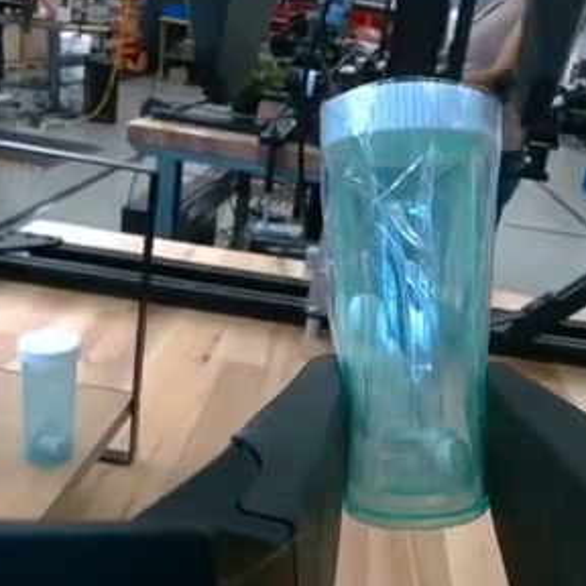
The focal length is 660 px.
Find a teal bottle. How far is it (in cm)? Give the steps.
Position in the image: (412, 294)
Opposite edges: (411, 80), (411, 528)
Size in pixels = 528 - 80 = 448 px
Actual size ≈ 6.4 cm
Depth = focal length * actual size / size in pixels = 660 * 6.4 / 448 = 9.4 cm
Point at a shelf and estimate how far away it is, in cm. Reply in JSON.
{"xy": [106, 430], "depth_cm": 34.8}
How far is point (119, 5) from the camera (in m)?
4.314
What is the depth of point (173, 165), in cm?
162.5
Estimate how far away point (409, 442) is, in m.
0.093
